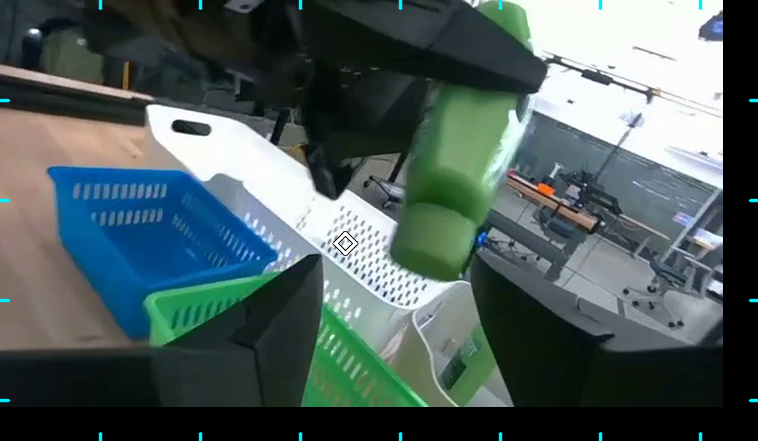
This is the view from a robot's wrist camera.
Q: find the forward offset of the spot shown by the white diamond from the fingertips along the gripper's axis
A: ~11.6 in
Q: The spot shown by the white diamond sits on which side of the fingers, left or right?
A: left
